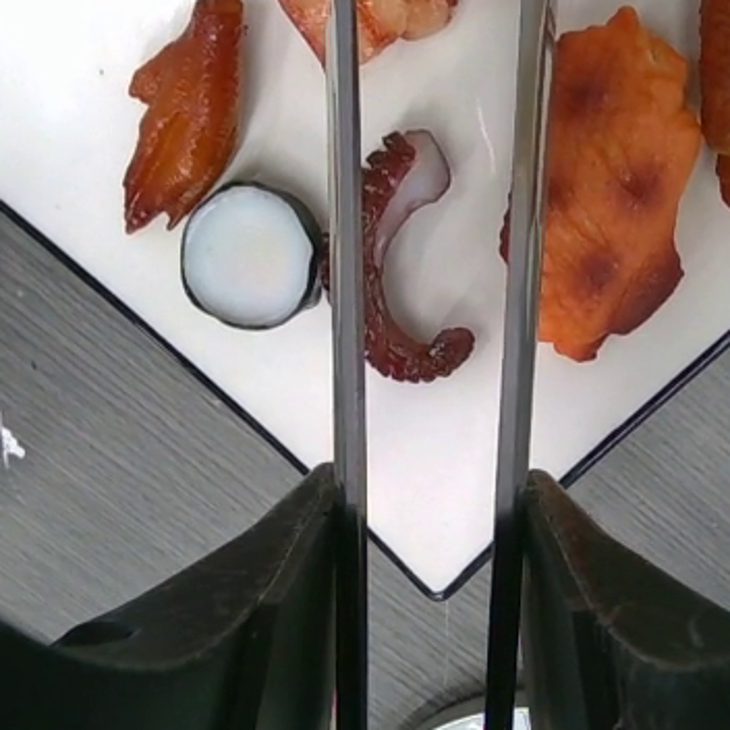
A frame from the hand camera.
What side-to-side motion aligns the claw with the white plate at (x=1, y=17)? Reply in plain English.
10.5 cm left to line up with the white plate at (x=1, y=17).

What distance along the pointing axis separates the jaws from the white plate at (x=1, y=17)? Tell me briefly.
Something like 11.2 cm.

